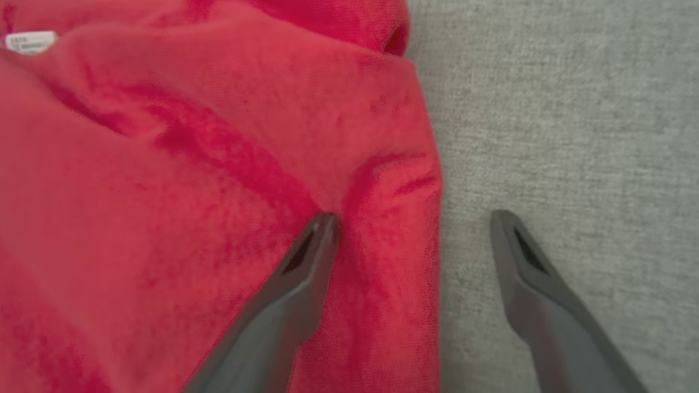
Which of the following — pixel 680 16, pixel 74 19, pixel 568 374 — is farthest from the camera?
pixel 74 19

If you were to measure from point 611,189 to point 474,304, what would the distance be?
4.3 centimetres

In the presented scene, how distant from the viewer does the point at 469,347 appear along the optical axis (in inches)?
3.72

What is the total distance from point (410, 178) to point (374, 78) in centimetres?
2.7

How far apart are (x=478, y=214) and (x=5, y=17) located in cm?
20.9

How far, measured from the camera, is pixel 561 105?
9.4 centimetres

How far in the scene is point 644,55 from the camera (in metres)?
0.087

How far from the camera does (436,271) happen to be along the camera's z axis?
0.099 meters

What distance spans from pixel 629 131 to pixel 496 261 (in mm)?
45

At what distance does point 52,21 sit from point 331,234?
155 millimetres

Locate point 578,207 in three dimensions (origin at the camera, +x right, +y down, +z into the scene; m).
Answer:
(0.055, 0.003, 0.088)

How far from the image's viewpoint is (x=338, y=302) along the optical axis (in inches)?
4.20

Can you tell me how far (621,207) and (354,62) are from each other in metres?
0.074

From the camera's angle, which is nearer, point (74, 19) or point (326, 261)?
point (326, 261)

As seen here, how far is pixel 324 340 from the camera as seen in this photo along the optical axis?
10.4 cm

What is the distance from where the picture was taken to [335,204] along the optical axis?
11.1cm

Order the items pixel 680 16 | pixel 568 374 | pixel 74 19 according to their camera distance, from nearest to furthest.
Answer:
pixel 568 374
pixel 680 16
pixel 74 19

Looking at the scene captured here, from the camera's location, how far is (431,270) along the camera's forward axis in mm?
98

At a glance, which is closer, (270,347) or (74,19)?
(270,347)

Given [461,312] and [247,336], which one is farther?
[461,312]

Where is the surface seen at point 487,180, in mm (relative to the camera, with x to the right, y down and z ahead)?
(37, -4, 99)

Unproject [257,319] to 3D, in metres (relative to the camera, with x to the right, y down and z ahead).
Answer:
(-0.017, 0.023, 0.077)

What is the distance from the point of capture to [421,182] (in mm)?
102
